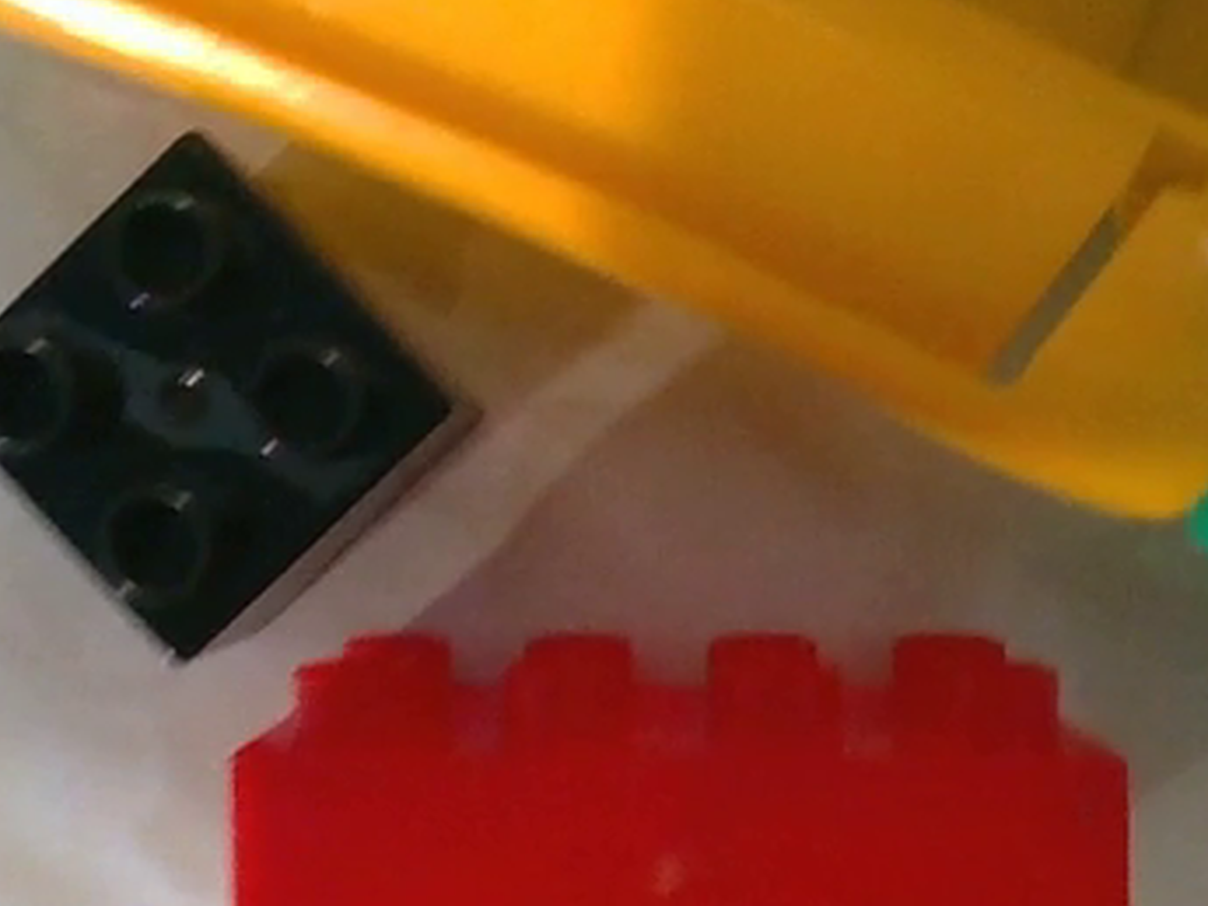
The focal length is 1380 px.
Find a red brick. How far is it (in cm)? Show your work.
Position in the image: (674, 830)
Edges: (232, 827), (1128, 833)
Size in pixels = √((1128 - 232)² + (833 - 827)²) = 896 px
True size ≈ 6.3 cm
Distance from the camera = focal length × true size / size in pixels = 1380 × 6.3 / 896 = 9.7 cm
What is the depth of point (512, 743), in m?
0.100
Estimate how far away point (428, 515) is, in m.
0.129
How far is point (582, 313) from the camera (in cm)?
12.8
